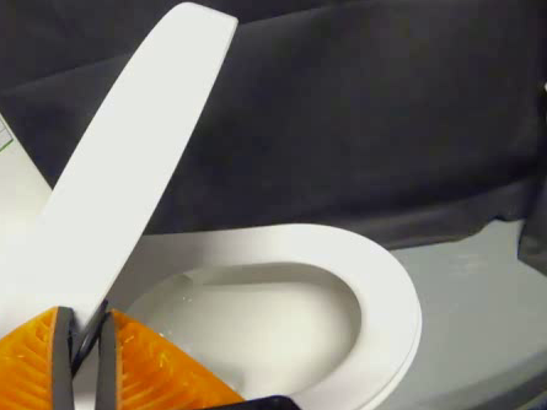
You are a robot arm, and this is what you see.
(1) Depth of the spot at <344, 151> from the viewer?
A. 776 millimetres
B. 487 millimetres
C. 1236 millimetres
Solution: A.
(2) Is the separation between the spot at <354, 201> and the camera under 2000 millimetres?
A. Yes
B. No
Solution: A.
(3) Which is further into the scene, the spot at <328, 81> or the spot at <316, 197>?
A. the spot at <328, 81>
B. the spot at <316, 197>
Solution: B.
